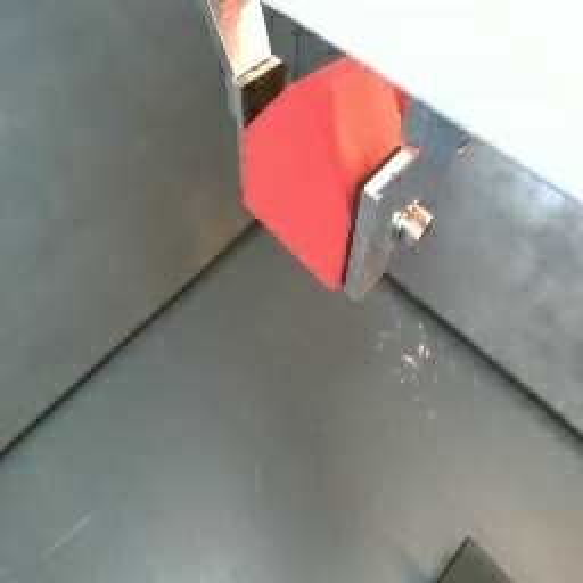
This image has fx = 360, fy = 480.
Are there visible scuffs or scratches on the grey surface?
Yes, there are.
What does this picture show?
A red, flat-faced object sits between metal gripper fingers above a scuffed dark grey surface with grey walls around it.
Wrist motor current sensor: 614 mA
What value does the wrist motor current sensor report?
614 mA
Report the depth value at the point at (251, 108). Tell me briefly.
The point at (251, 108) sits about 14.7 centimetres away.
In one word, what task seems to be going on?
Grasping
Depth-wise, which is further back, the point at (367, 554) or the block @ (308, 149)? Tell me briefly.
The point at (367, 554) is farther.
